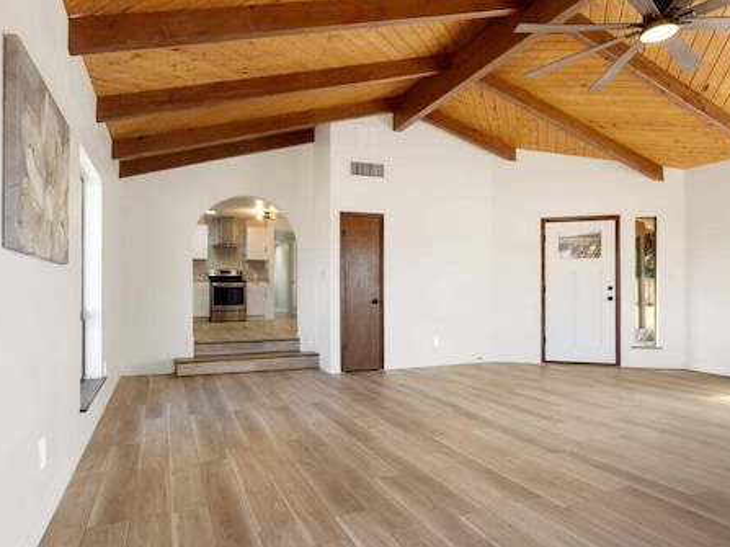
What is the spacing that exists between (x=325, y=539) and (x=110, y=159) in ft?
14.6

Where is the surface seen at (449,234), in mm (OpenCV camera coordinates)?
(1241, -561, 7079)

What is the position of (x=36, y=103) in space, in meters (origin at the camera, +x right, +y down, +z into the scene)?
(-1.42, -0.73, 2.07)

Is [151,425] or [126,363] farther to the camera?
[126,363]

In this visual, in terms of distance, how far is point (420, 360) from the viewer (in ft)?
22.1

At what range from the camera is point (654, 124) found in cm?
582

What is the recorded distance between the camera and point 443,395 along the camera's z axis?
4.93 m

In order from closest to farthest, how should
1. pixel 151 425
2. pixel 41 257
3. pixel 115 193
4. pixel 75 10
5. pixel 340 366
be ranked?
1. pixel 41 257
2. pixel 75 10
3. pixel 151 425
4. pixel 115 193
5. pixel 340 366

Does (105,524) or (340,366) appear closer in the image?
(105,524)

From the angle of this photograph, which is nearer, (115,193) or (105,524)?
(105,524)

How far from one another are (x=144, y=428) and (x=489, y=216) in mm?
5560

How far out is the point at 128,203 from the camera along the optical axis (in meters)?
6.16

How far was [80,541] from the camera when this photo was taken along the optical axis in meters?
2.03

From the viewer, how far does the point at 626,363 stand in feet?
22.3

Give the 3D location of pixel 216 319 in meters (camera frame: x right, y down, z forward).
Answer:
(-3.26, 1.02, 10.33)

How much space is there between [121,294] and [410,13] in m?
4.68

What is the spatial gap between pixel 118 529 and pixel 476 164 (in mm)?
6546

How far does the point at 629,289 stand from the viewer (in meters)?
6.82

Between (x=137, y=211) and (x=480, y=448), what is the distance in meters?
5.17

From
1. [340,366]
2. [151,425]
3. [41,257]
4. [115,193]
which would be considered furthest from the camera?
[340,366]

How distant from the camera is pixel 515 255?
732cm

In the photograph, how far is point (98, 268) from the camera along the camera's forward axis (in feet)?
14.2

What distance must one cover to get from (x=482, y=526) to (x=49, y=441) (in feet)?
7.11
